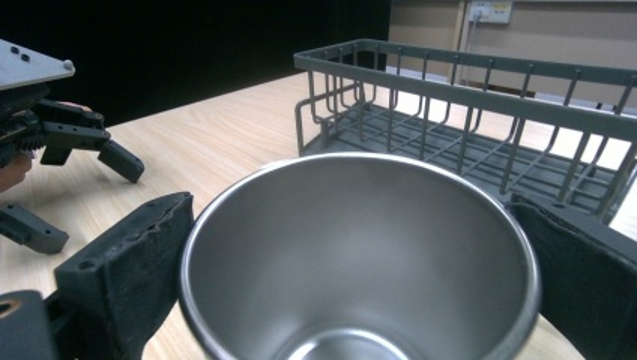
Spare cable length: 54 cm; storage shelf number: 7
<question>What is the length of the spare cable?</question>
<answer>54 cm</answer>
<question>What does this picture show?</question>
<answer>A gripper's dark fingers are on either side of a round silver metal container above a light wooden table, with a dark wire rack behind it and another robot gripper to the left.</answer>
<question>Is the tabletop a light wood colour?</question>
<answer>Yes, it is.</answer>
<question>For this photo, is the spot at [612, 182] or the mug at [361, 254] closer to the camera?</question>
<answer>The mug at [361, 254].</answer>
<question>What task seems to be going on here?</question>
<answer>The robot seems to be holding a metal container, perhaps to put it in the rack.</answer>
